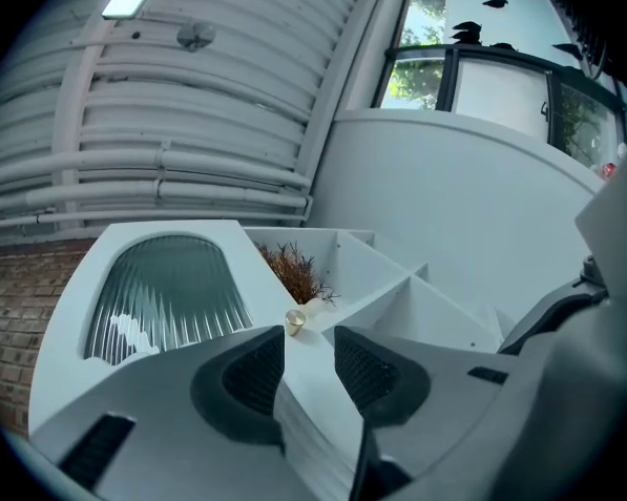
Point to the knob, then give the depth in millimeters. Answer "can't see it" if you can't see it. column 295, row 319, 150 mm
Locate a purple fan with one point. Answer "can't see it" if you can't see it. can't see it
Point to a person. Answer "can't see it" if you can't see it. can't see it
